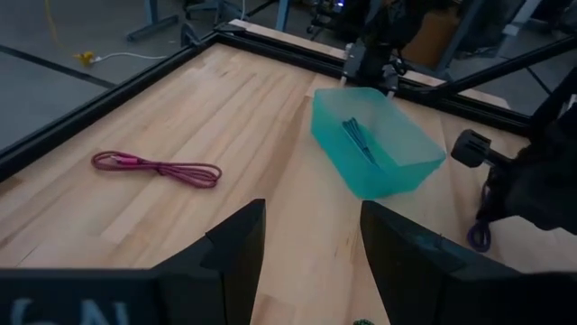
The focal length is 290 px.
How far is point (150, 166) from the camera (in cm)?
36.1
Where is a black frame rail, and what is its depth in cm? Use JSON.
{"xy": [439, 97], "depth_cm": 63.5}
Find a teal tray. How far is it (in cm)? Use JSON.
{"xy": [381, 172], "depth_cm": 35.9}
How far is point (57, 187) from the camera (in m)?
0.322
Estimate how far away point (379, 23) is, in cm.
55.9
